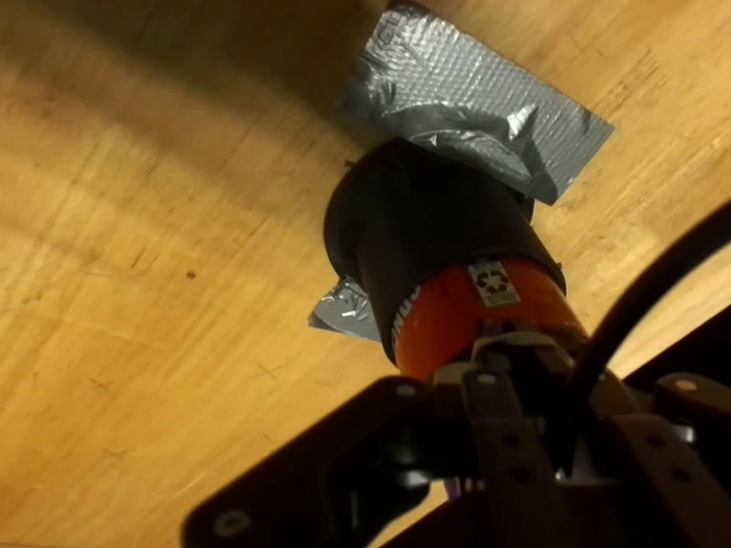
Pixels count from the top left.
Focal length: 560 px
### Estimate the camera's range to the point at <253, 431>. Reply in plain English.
Somewhere near 368 millimeters.

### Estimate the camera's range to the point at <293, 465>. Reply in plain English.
Somewhere near 98 millimeters.

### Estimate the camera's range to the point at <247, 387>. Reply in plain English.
Somewhere near 338 millimeters.

